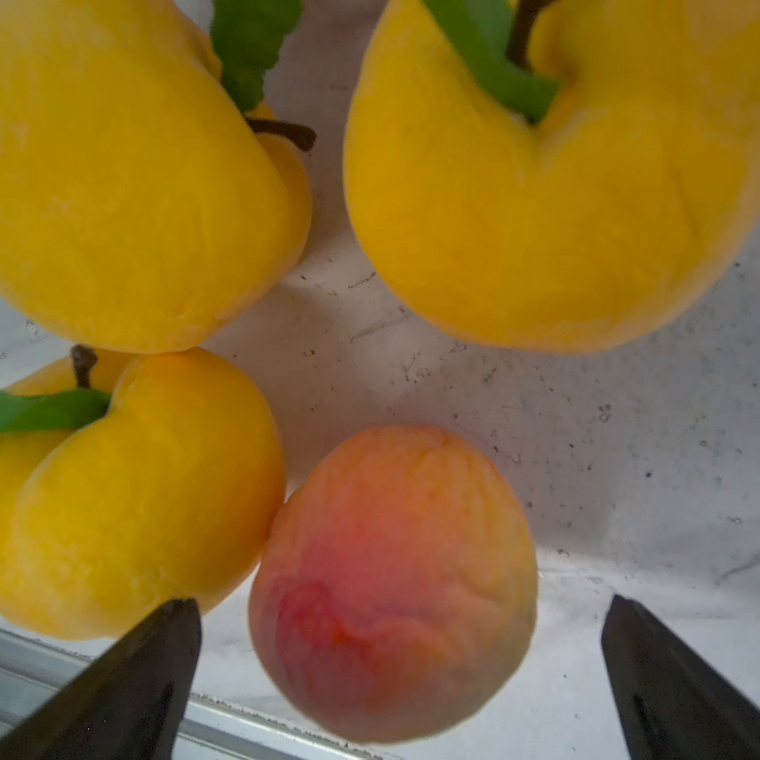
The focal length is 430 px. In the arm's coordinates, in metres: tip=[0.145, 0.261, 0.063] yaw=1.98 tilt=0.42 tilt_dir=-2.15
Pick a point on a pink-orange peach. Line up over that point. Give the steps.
Pink-orange peach: at (395, 584)
Where the gripper would land: (406, 623)
Error right in the picture ≈ 0.001 m
Error up in the picture ≈ 0.018 m
Picture right, in the arm's axes = (cos(yaw), sin(yaw)) = (cos(1.98), sin(1.98)) = (-0.398, 0.917)
Picture up, in the arm's axes = (-sin(yaw), cos(yaw)) = (-0.917, -0.398)
Move = error right · picture right + error up · picture up = 0.001 · (-0.398, 0.917) + 0.018 · (-0.917, -0.398) = (-0.017, -0.006) m
New position = tip + move = (0.145, 0.261) + (-0.017, -0.006) = (0.128, 0.255) m
Length of the move = √((-0.017)² + (-0.006)²) = 0.018 m
Lined up before the move (within 0.02 m)? 0.018 < 0.02, so yes
